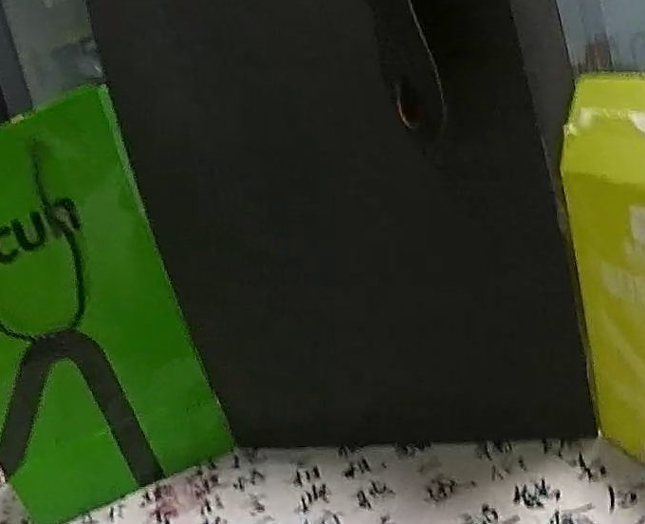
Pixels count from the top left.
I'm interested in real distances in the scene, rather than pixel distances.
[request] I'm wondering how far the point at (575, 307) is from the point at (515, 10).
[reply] about 16 centimeters
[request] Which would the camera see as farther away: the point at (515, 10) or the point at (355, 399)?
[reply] the point at (355, 399)
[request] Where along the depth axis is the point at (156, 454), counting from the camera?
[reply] about 50 centimeters
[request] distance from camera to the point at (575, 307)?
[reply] about 35 centimeters
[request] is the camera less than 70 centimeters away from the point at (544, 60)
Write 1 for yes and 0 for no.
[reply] 1
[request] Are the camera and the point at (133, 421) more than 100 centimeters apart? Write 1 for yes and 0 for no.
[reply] 0
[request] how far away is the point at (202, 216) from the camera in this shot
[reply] about 44 centimeters
